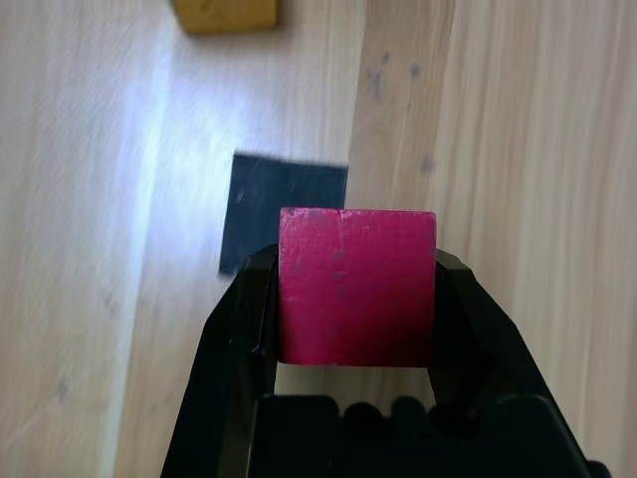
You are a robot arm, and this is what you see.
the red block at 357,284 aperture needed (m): 0.038
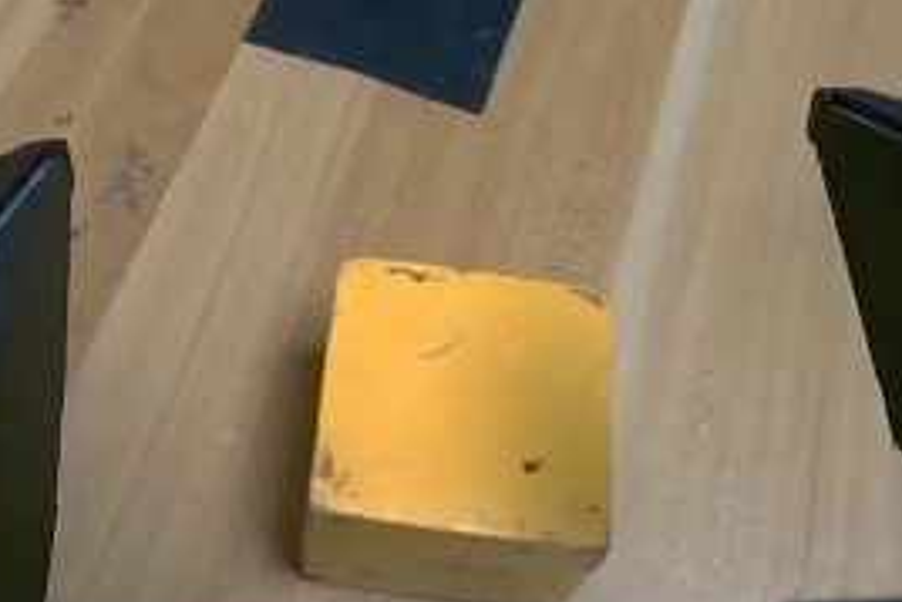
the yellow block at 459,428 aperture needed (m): 0.040
